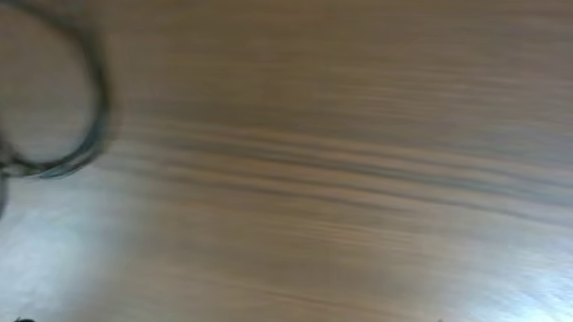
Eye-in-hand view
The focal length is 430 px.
(1) What distance is the spot at x=378, y=270 from the camera at? Report lengths in centimeters. A rough figure will do.
Solution: That's 25 centimetres.
(2) Estimate the camera's range to the spot at x=314, y=119. Report lengths in centimeters. A rough figure will do.
Solution: Around 24 centimetres.
(3) Does the spot at x=367, y=269 lie farther from the camera than the spot at x=342, y=8?
Solution: yes
